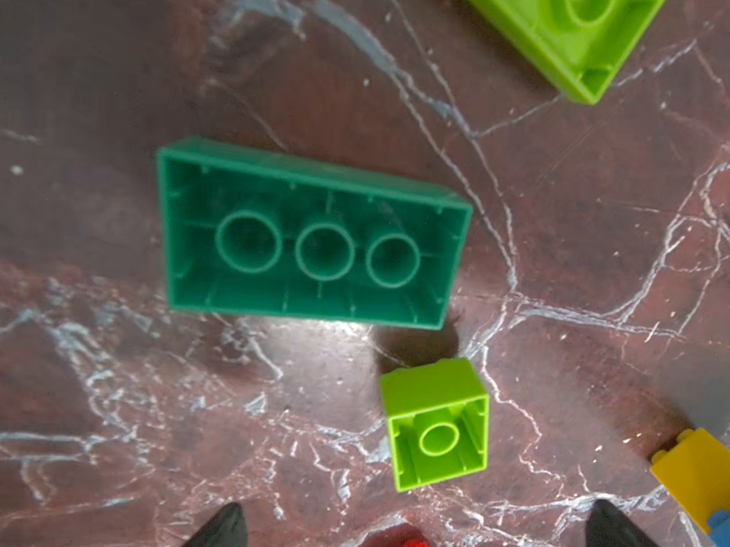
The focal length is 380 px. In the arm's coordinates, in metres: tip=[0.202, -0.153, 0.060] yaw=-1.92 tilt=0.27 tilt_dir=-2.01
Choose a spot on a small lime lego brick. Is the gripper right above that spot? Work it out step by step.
Small lime lego brick: pixel (434, 396)
Where the gripper would land: (395, 441)
Gap right in the picture: about 0.013 m
Gap up in the picture: about 0.011 m
Picture right, in the arm's axes = (cos(yaw), sin(yaw)) = (cos(-1.92), sin(-1.92)) = (-0.342, -0.940)
Picture up, in the arm's axes = (-sin(yaw), cos(yaw)) = (0.940, -0.342)
Move = gap right * picture right + gap up * picture up = 0.013 * (-0.342, -0.940) + 0.011 * (0.940, -0.342) = (0.006, -0.016) m
Target = tip + move = (0.202, -0.153) + (0.006, -0.016) = (0.208, -0.169) m
Distance to move = sqrt(0.006^2 + (-0.016)^2) = 0.017 m
Lined up (within 0.02 m)? 0.017 < 0.02, so yes
